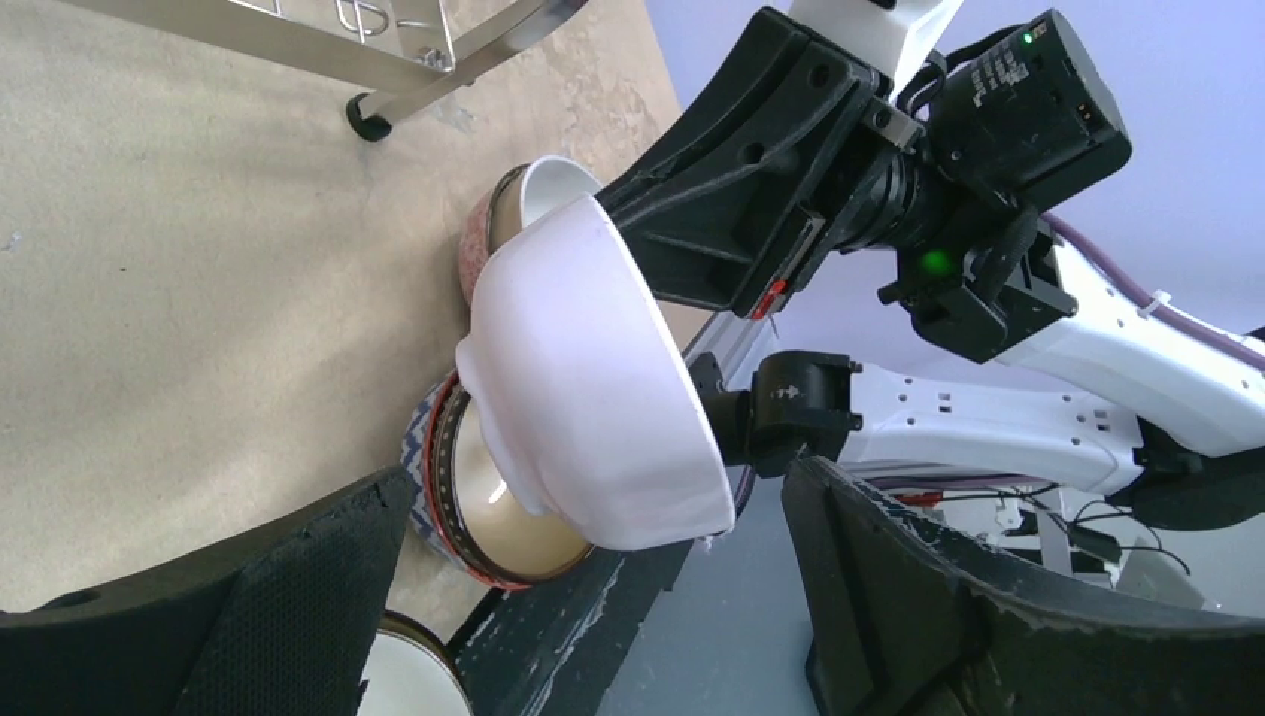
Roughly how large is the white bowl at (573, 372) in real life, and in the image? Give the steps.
Real size: about 8.8 cm
Edge pixels: (514, 239), (646, 546)
Apparent size = sqrt((646 - 514)^2 + (546 - 239)^2) = 334 px
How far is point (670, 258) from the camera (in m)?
0.24
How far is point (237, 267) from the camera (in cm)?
26.7
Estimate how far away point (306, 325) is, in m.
0.29
